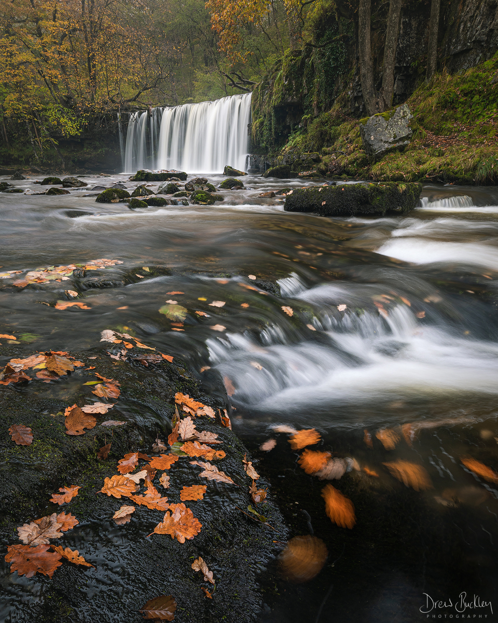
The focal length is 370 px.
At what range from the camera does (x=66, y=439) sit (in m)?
1.67

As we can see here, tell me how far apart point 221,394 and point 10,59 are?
106ft

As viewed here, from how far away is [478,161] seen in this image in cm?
1160

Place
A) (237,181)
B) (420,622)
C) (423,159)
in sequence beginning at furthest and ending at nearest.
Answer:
(237,181), (423,159), (420,622)

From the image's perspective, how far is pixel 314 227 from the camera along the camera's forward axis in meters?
8.51

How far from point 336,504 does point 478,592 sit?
64 centimetres

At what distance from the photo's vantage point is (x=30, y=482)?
4.71ft

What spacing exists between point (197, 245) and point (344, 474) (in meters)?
5.14

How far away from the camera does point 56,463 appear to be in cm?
155

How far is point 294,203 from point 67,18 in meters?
28.3

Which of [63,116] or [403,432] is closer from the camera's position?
[403,432]

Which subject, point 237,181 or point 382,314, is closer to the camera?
point 382,314

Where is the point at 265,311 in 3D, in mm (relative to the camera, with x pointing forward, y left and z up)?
(3910, -175, -3)

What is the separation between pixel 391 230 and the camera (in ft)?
27.5

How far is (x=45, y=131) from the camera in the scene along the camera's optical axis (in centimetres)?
2912

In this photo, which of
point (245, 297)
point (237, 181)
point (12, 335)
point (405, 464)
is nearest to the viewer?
point (405, 464)

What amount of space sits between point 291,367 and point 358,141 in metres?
15.3

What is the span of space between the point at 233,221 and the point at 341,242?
8.59ft

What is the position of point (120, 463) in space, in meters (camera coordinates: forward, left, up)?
(1.70, 0.60, -0.71)

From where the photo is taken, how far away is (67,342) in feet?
8.50

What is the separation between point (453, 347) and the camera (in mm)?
4168

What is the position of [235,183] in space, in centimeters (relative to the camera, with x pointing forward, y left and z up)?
(1539, 56, 540)

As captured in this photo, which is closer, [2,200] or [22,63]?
[2,200]
